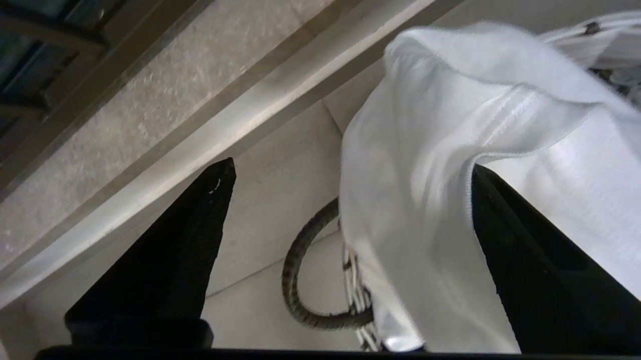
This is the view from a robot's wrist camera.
Relative to the spot at pixel (531, 115), the spot at pixel (280, 308) is further back by 58 centimetres.
Relative to the spot at pixel (533, 128), the spot at pixel (267, 209) is further back by 56 centimetres.
Relative to the spot at pixel (162, 147), the spot at pixel (284, 323) is further back by 26 centimetres.
In the real scene, the spot at pixel (280, 308) and the spot at pixel (267, 209) are separated by 22 centimetres, point to point.
The spot at pixel (69, 130) is at a depth of 46 centimetres.
distance from the spot at pixel (531, 115) to the spot at pixel (284, 323) is roughly 69 centimetres
The distance from the spot at pixel (162, 147) to the spot at pixel (69, 130) is 14 centimetres.
